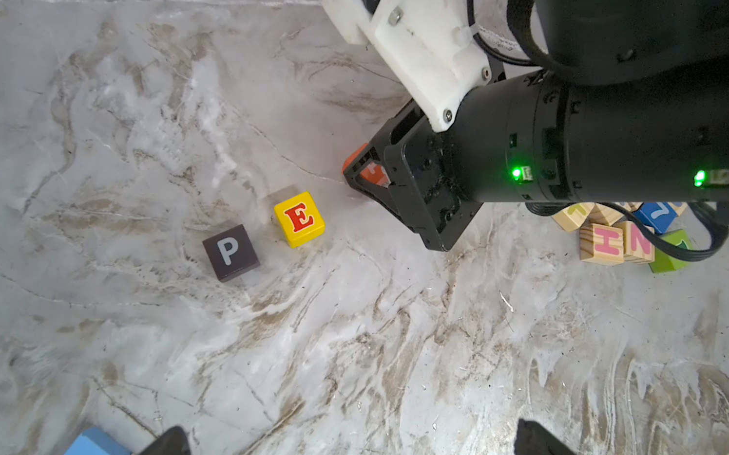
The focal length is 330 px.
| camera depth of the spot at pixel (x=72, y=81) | 0.251 m |
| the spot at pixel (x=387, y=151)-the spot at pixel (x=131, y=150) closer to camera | the spot at pixel (x=387, y=151) |
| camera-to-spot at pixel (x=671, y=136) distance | 0.111 m |
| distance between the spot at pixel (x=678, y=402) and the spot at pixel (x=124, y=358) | 0.444 m |
